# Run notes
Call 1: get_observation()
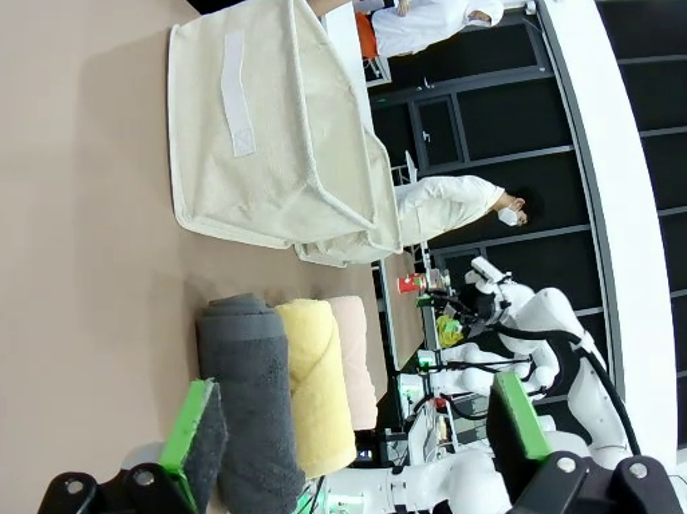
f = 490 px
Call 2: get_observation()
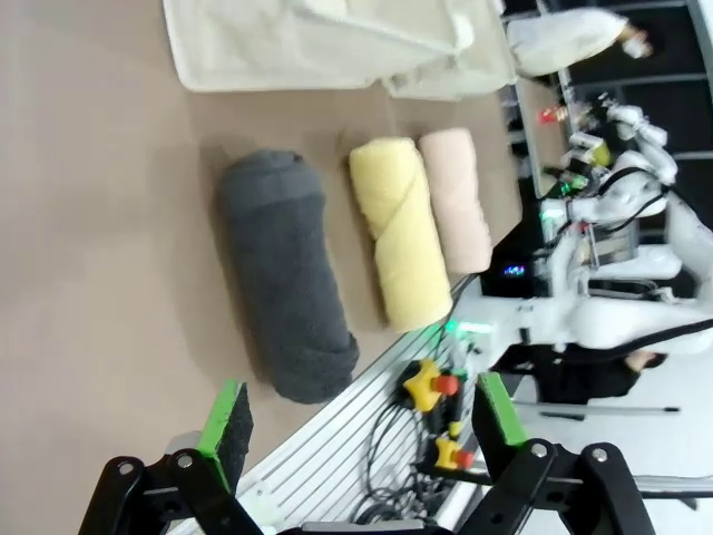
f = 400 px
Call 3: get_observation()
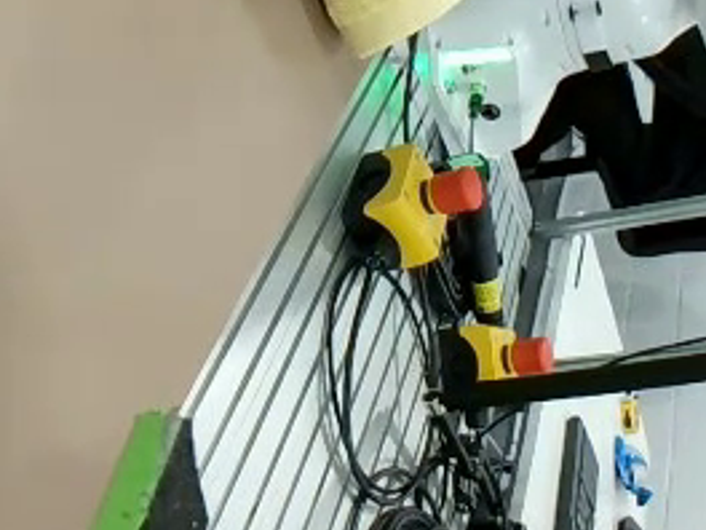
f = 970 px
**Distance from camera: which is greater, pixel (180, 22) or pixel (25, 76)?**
Looks like pixel (180, 22).

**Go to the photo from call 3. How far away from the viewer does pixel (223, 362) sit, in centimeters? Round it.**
62 cm, roughly.

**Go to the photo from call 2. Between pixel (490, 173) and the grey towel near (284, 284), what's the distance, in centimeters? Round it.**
About 69 cm.

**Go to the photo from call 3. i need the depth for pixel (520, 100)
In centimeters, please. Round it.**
101 cm, roughly.

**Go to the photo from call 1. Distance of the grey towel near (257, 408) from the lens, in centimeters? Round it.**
39 cm, roughly.

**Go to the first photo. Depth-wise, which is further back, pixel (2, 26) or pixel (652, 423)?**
Pixel (652, 423) is further away.

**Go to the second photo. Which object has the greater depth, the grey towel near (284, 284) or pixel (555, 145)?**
Pixel (555, 145), by depth.

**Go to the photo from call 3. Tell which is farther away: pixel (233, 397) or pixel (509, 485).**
It would be pixel (509, 485).

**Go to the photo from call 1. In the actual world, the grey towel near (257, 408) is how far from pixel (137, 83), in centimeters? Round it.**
Roughly 30 cm in a straight line.

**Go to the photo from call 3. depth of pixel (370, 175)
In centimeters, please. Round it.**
It's 81 cm away.

